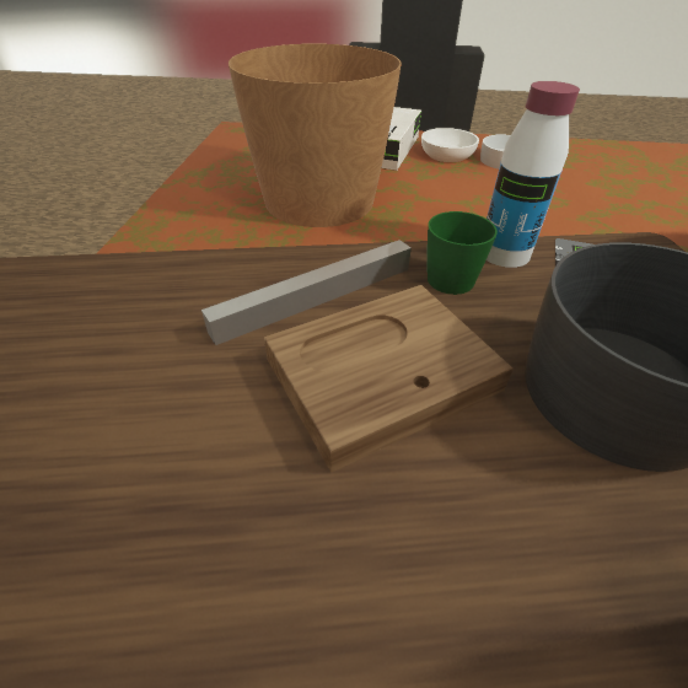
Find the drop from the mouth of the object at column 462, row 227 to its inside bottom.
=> 0.04 m.
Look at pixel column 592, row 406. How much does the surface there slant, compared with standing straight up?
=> 5°.
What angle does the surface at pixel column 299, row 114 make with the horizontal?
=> 84°.
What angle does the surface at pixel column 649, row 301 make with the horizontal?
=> 84°.
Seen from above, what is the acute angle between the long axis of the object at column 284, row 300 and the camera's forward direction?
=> 56°.
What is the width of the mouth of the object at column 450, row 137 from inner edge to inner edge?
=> 0.06 m.
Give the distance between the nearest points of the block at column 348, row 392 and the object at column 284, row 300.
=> 0.03 m.
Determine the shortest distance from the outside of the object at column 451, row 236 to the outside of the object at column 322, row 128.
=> 0.09 m.
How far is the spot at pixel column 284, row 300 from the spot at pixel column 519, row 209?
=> 0.18 m.
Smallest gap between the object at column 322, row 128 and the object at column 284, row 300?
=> 0.07 m.
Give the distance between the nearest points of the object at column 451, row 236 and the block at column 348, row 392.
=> 0.02 m.
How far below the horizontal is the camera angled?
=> 44°.
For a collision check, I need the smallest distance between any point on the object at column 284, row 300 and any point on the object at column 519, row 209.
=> 0.07 m.
